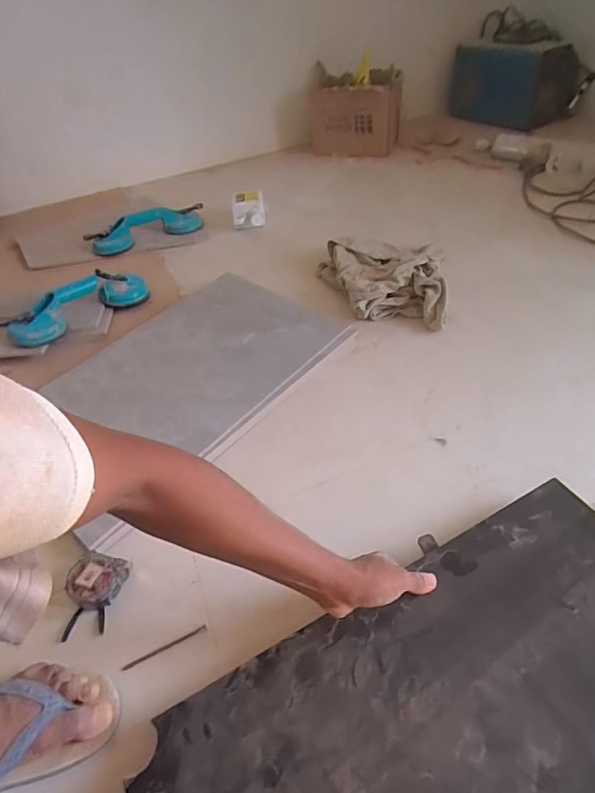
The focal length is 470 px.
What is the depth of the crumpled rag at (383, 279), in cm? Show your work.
Endpoints: (317, 274), (447, 286)
True size ≈ 28.6 cm
Apparent size = √((447 − 317)² + (286 − 274)²) = 131 px
Distance = focal length × true size / apparent size = 470 × 28.6 / 131 = 102.6 cm
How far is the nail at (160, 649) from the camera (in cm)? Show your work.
Endpoints: (120, 670), (206, 627)
True size ≈ 11.7 cm
Apparent size = √((206 − 120)² + (670 − 627)²) = 96 px
Distance = focal length × true size / apparent size = 470 × 11.7 / 96 = 57.3 cm
